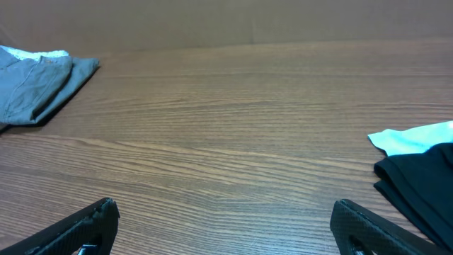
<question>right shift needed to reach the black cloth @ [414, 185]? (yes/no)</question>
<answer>Yes.</answer>
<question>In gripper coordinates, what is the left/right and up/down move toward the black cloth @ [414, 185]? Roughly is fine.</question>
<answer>Right by 20 cm; down by 9 cm.</answer>
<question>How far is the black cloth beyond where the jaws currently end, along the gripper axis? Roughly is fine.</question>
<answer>Roughly 12 cm.</answer>
